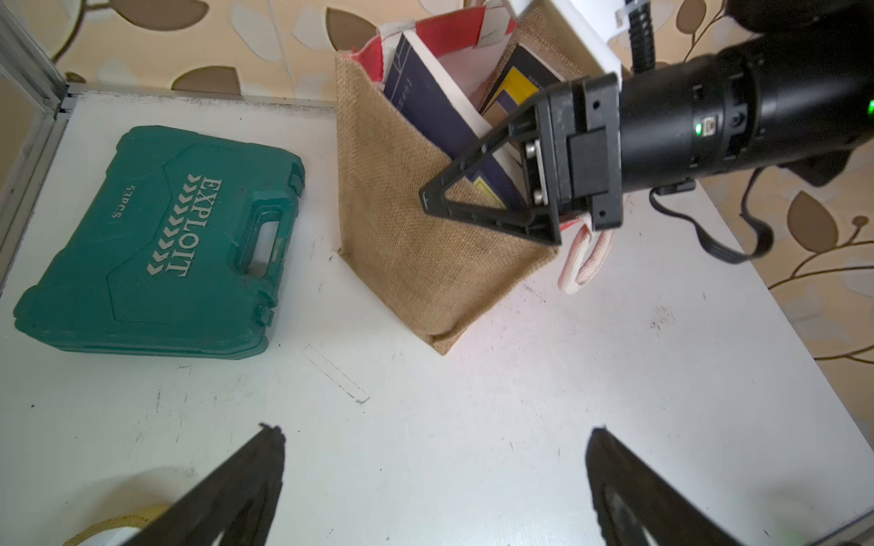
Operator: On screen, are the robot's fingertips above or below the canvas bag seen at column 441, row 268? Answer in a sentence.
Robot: The robot's fingertips appear below the canvas bag seen at column 441, row 268 in the image.
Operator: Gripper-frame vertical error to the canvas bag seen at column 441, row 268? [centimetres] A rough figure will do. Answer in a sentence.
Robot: The up/down move of the end effector in its own frame that lines it up with the canvas bag seen at column 441, row 268 is 3 centimeters down.
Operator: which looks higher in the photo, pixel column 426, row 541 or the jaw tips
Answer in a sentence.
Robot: The jaw tips are higher in the photo.
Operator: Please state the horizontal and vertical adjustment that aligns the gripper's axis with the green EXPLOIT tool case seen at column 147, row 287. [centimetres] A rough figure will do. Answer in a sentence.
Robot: The alignment correction needed for the green EXPLOIT tool case seen at column 147, row 287 in the gripper frame is 28 centimeters to the left and 6 centimeters down.
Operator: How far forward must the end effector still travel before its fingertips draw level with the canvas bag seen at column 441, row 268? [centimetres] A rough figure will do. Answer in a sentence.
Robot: Along the gripper's pointing direction, the canvas bag lies ahead of the fingertips by 17 centimeters.
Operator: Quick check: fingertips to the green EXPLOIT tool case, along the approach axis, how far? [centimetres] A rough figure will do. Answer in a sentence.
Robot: The along-axis distance from the fingertips to the green EXPLOIT tool case works out to 19 centimeters.
